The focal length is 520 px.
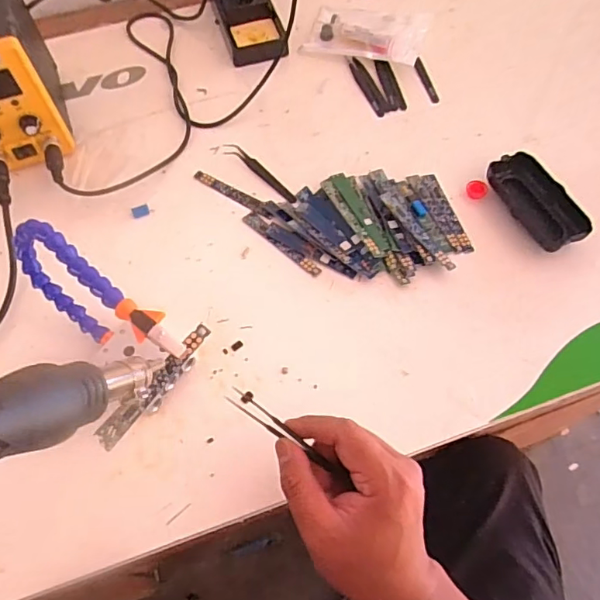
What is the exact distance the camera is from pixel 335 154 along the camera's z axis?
1.862 ft

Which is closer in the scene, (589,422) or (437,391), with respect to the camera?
(437,391)

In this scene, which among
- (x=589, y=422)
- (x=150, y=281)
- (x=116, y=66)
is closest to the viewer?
(x=150, y=281)

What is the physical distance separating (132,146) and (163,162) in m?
0.044

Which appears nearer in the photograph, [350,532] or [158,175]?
[350,532]

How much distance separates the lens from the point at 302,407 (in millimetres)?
440

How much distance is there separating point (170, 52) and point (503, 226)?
17.60 inches

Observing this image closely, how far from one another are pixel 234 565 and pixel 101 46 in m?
0.892

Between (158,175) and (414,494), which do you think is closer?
(414,494)

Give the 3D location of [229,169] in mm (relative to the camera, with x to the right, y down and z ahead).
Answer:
(-75, -140, 561)

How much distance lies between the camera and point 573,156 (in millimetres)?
556

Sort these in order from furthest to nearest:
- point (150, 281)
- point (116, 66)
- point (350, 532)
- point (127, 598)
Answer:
point (127, 598) > point (116, 66) > point (150, 281) > point (350, 532)

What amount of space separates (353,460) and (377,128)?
39.9 cm

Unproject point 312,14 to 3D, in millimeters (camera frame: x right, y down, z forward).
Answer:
(15, -367, 671)

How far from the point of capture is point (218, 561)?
3.245ft

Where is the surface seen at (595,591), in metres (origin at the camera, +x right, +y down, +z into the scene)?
(0.536, 0.527, 0.947)

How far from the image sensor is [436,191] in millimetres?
539

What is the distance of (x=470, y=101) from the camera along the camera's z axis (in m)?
0.605

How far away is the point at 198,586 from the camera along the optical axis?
0.976 metres

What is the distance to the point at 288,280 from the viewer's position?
0.498 m

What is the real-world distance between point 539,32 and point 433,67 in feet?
0.484

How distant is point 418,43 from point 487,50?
87 millimetres

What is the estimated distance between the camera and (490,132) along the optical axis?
0.577 metres
